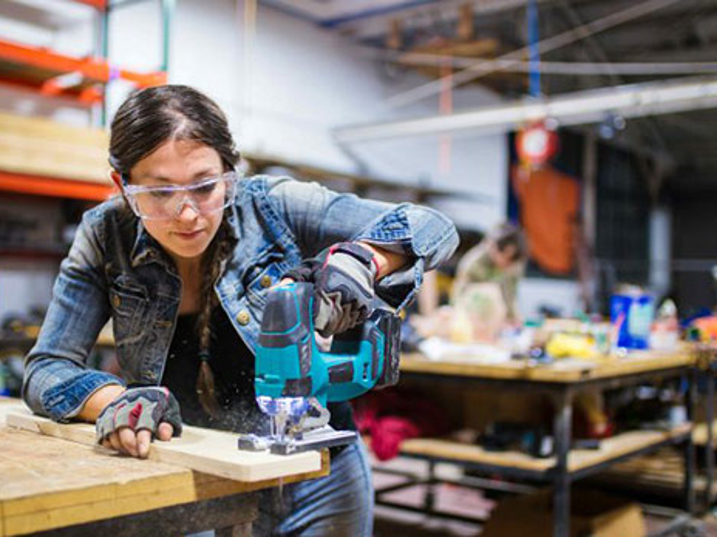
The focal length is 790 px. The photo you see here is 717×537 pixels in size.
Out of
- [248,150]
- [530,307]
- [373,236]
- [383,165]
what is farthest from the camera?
[530,307]

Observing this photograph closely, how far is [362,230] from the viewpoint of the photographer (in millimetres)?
1378

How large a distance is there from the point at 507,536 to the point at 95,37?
469 cm

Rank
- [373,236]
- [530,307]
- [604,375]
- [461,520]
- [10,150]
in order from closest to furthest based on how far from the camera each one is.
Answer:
[373,236]
[604,375]
[461,520]
[10,150]
[530,307]

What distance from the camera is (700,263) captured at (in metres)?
14.5

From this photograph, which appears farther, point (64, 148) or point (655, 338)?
point (64, 148)

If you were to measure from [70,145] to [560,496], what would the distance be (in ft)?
11.8

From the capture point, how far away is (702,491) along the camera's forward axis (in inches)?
164

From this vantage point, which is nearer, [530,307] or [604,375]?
[604,375]

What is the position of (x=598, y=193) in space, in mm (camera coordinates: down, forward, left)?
(-1260, 13281, -4040)

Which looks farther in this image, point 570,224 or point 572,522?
point 570,224

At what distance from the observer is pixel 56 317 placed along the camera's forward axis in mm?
1428

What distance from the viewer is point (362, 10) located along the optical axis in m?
7.90

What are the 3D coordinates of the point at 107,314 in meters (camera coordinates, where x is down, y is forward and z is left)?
(0.08, 1.48, 0.47)

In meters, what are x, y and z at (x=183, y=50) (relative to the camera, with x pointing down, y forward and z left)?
(-1.87, 6.78, 1.50)

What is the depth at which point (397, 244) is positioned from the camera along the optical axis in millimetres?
1313

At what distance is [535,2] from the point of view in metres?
7.55

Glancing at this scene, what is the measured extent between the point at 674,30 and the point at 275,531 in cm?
834

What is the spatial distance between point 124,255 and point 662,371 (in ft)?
9.03

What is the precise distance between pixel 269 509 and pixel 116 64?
548 centimetres

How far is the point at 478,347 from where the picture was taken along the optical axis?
3141 mm

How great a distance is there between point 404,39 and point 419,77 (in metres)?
0.92

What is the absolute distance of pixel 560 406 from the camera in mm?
2674
